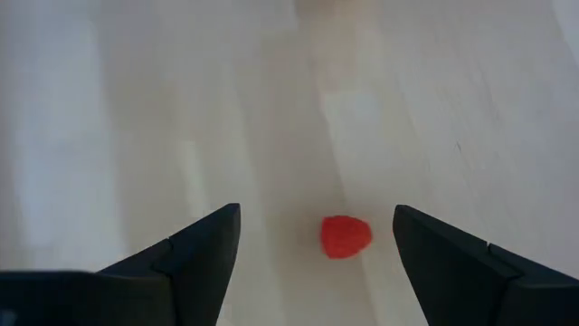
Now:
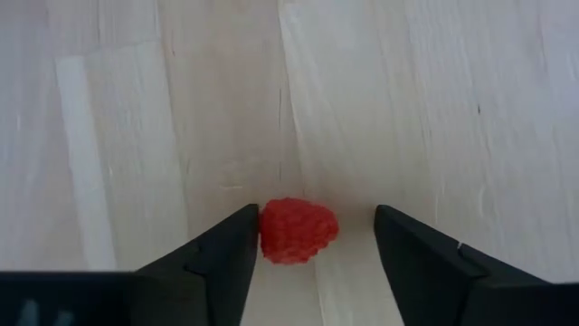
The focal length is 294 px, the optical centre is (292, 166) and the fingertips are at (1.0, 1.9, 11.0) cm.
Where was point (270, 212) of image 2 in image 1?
[328, 223]
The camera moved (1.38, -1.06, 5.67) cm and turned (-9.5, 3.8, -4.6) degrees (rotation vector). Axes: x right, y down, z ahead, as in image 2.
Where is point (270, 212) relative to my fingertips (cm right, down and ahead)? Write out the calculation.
Same point in image 1: (328, 223)
Lens distortion: small
Corrected for the turn = (328, 223) rotated by (9.5, -3.8, 4.6) degrees = (305, 175)
Shift in y = 175 − 212 = -37 px
Pixels from centre = 175 − 166 = 9 px
Depth = (focal length × move down − pixels from centre × move ahead) / shift = (294 × (-1.06) − 9 × 5.67) / (-37) = (-311.64 − 51.03) / (-37) = -362.67 / (-37) = 9.8 cm
Right of the camera = (x − centre x) × depth / focal length = (270 − 292) × 9.8 / 294 = -0.7 cm
Down from the camera = (y − centre y) × depth / focal length = (212 − 166) × 9.8 / 294 = 1.5 cm
From the fingertips = (right, down, depth) − fingertips = (-0.7, 1.5, 9.8) − (1.0, 1.9, 11.0) = (-1.7, -0.4, -1.2) cm
Would the fingertips close on that exact spot? yes
